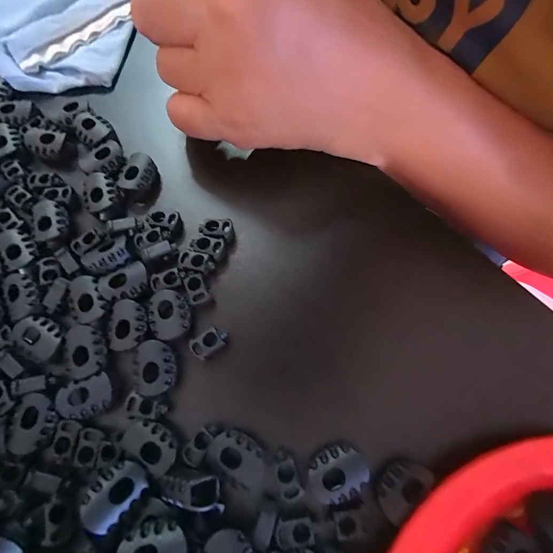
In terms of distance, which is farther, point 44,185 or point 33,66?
point 33,66

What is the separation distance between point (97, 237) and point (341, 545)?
15.9 cm

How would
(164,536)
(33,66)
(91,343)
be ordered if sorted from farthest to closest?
(33,66) → (91,343) → (164,536)

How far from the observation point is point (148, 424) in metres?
0.12

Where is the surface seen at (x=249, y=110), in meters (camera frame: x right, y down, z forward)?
(-0.011, -0.070, 0.139)

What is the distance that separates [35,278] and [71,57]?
0.14 metres

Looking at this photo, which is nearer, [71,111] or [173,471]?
[173,471]

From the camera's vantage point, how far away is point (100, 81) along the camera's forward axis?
18.9 centimetres

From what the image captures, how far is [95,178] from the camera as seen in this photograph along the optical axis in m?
0.16

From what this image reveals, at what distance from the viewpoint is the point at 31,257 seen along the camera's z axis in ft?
0.49

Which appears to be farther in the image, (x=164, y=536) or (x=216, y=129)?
(x=216, y=129)

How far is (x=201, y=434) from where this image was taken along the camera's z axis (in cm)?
12.4

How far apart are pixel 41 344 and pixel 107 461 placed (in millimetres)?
55

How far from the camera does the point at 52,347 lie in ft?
0.44

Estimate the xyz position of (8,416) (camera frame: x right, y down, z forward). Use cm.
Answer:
(-10.6, 5.5, 12.8)

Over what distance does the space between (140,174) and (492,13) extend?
16.2 centimetres

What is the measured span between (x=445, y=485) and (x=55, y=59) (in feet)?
0.93

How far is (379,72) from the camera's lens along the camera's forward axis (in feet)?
0.45

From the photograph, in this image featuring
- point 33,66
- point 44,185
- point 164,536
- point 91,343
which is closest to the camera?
point 164,536

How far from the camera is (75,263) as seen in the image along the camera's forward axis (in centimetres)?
14.7

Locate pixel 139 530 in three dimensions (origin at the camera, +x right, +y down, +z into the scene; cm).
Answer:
(-4.5, 8.4, 10.6)

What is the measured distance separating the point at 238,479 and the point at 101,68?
222 mm

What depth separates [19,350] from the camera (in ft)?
0.45
